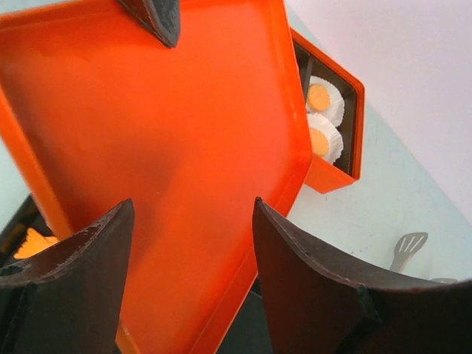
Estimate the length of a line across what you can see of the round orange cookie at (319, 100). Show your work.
Real size ≈ 4.6 cm
Opposite edges: (319, 84), (319, 111)
Size in pixels = 111 - 84 = 27 px
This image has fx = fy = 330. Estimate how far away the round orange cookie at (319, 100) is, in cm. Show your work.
Depth = focal length · real size / size in pixels = 330 · 4.6 / 27 = 56.2 cm
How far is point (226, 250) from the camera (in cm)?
24.8
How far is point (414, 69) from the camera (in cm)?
55.8
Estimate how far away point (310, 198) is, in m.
0.478
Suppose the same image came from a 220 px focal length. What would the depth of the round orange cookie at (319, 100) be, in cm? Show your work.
Depth = focal length · real size / size in pixels = 220 · 4.6 / 27 = 37.5 cm
